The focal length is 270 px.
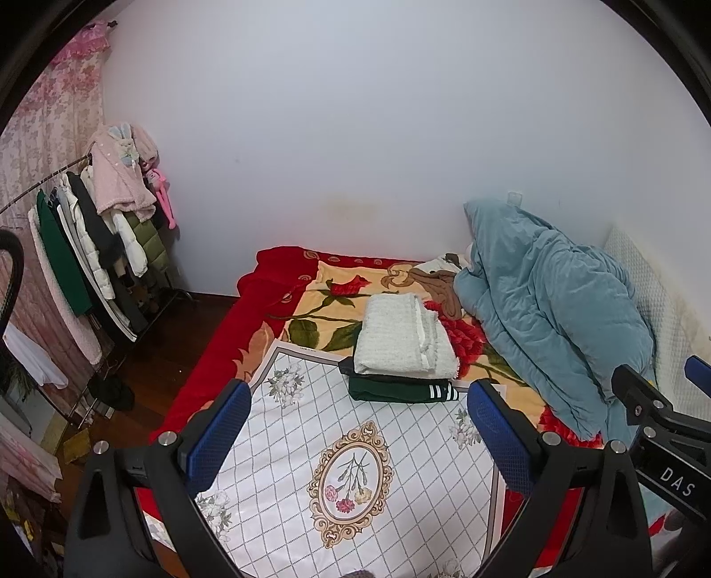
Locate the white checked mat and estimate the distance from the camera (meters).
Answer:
(356, 458), 0.637 meters

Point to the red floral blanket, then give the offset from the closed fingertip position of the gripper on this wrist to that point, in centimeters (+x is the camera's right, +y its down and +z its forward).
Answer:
(307,311), offset (-17.6, -0.3, 95.1)

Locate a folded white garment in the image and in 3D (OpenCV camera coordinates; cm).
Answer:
[402,336], at (14.2, 9.0, 74.6)

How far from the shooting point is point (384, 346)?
0.734 metres

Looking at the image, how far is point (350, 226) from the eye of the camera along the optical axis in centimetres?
131.3

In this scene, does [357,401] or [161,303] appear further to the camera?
[161,303]

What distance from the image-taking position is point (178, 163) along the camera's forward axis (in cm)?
116.3

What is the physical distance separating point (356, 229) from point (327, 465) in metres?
1.058

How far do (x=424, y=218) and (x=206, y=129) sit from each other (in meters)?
1.204

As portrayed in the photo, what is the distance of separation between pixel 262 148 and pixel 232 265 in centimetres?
77.5

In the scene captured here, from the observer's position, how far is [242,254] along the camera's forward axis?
1525 mm

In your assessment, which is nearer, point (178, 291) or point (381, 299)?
point (381, 299)

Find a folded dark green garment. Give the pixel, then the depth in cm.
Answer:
(400,389), 75.1 cm

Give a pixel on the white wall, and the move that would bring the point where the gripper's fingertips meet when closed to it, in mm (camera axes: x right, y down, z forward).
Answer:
(356, 111), offset (20, -850, 820)

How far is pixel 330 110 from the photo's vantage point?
0.958 metres

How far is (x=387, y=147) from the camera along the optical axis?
103.7 centimetres

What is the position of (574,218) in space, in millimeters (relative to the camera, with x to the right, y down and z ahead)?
(1143, -439, 995)

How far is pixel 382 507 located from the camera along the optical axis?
0.529 m

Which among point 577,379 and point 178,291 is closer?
point 577,379

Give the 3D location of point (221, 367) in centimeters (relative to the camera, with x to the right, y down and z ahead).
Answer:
(-44.5, 21.7, 84.3)

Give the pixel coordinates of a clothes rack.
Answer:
[89, 249]

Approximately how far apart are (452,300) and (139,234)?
1.565m

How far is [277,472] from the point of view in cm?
59.5
